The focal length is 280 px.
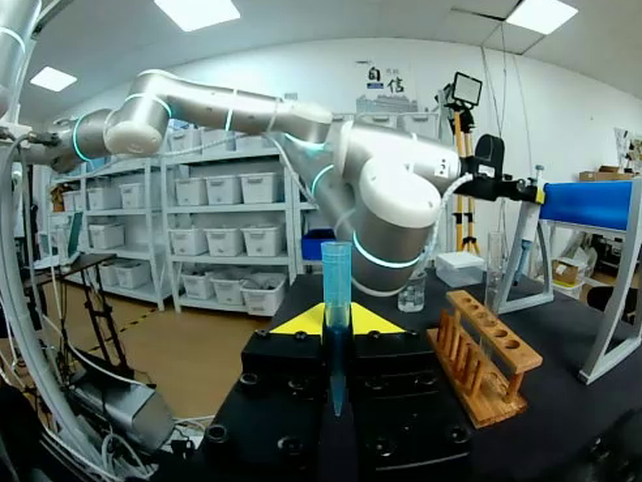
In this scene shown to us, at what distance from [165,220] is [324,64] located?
2.108m

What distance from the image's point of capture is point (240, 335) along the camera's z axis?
6.297 feet

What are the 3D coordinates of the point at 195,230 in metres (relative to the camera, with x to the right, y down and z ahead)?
(-1.053, -0.063, 2.136)

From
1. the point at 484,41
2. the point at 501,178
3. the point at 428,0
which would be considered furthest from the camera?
the point at 484,41

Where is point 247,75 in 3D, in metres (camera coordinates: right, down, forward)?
(-0.798, -1.678, 2.401)

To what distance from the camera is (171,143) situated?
6.755 feet

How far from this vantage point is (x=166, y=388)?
1221 millimetres

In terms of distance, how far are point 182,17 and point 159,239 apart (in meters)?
2.178

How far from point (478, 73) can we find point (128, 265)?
4270 millimetres

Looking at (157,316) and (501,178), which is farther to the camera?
(157,316)

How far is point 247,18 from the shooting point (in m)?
1.819

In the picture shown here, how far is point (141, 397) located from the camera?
28.97 inches

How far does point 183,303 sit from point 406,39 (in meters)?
3.408

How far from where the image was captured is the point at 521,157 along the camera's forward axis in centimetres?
225.2

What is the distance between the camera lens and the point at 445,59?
2.166 metres

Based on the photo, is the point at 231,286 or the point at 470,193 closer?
the point at 470,193

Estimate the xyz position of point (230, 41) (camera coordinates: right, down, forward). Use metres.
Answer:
(-0.984, -1.996, 2.166)

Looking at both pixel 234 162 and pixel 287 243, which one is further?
pixel 234 162

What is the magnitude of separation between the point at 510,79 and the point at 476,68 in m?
0.464

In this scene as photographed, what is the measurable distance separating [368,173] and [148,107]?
458 mm

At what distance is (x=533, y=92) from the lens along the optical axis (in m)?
2.099

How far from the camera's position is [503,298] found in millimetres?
470

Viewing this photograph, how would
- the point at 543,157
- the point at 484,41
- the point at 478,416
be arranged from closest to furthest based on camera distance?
the point at 478,416
the point at 484,41
the point at 543,157
